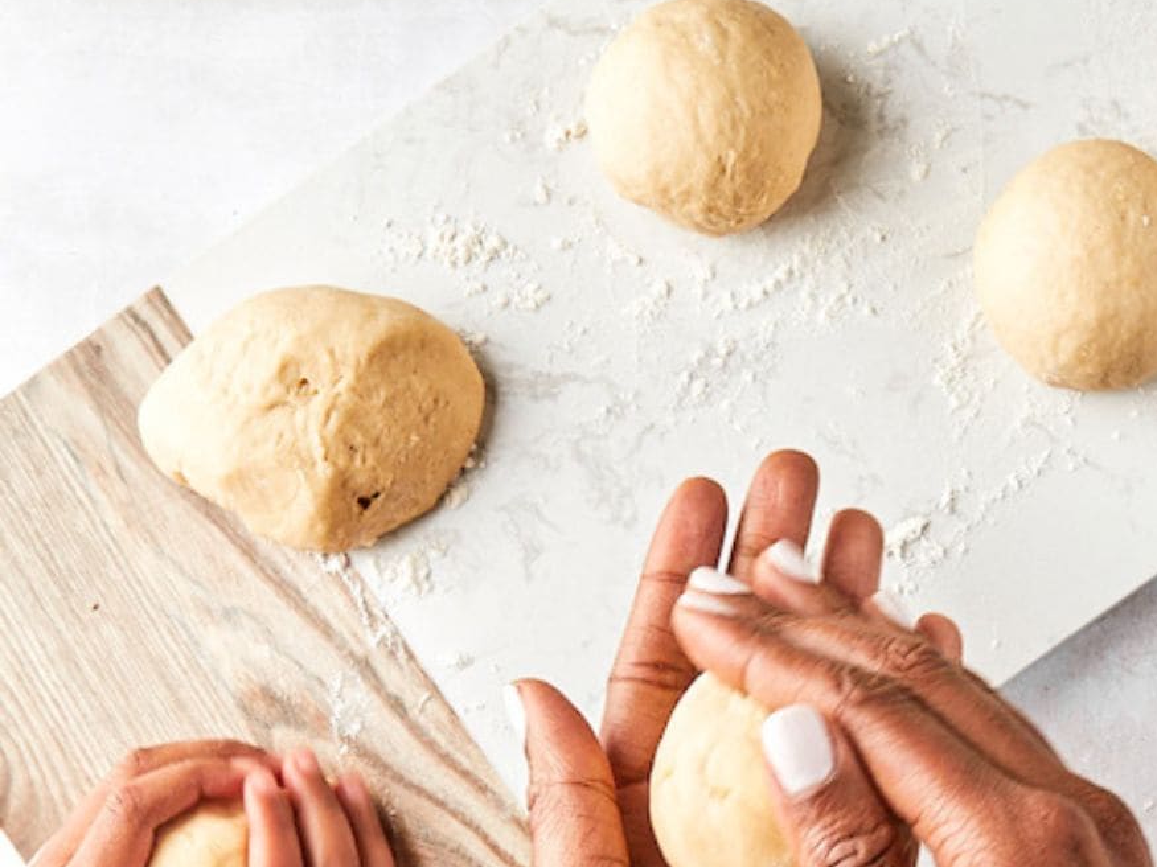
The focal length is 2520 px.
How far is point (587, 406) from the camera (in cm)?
68.0
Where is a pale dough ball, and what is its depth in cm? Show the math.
Position in the image: (318, 415)
Endpoints: (139, 423), (484, 406)
Apparent size = sqrt((484 - 139)**2 + (423 - 406)**2) = 345 px
True size ~ 8.9 cm
Depth = focal length * true size / apparent size = 2520 * 8.9 / 345 = 65.0 cm
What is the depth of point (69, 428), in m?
0.680
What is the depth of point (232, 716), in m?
0.674
